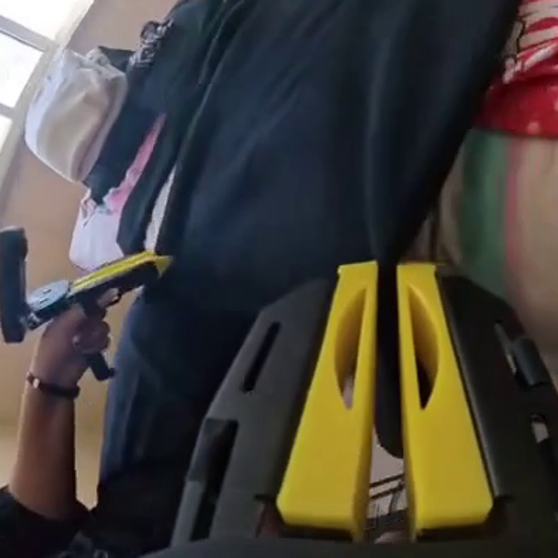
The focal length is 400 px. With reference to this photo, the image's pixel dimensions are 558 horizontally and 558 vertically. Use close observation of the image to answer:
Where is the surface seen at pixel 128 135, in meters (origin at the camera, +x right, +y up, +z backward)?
(-0.332, 0.299, -0.809)

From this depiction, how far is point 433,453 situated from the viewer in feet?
0.208

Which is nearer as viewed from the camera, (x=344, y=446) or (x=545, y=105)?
(x=344, y=446)

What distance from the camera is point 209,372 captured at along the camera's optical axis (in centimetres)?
53.5

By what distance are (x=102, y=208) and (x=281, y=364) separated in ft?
3.094

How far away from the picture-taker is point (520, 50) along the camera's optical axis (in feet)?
0.656

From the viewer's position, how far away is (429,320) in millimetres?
91

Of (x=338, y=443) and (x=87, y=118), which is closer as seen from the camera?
(x=338, y=443)

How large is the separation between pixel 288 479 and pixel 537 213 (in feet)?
0.604

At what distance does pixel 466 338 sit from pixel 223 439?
0.187ft

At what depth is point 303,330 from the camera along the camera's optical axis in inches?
3.70

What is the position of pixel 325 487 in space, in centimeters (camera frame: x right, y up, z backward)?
(0.7, -3.5, -6.2)

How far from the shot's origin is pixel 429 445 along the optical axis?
6.5 centimetres

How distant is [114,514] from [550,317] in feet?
1.651

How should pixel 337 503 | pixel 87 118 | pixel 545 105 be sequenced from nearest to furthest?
pixel 337 503 < pixel 545 105 < pixel 87 118

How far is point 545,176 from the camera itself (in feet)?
0.564

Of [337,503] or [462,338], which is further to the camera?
[462,338]

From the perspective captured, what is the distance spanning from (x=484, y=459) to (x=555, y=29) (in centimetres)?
27.2

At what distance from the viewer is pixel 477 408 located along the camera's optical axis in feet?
0.223

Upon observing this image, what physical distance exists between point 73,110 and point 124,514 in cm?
75.0

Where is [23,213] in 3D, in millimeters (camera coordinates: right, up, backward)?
(-1038, 251, -1451)

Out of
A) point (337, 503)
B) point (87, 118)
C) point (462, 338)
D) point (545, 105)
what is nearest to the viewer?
point (337, 503)

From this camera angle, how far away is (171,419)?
512 millimetres
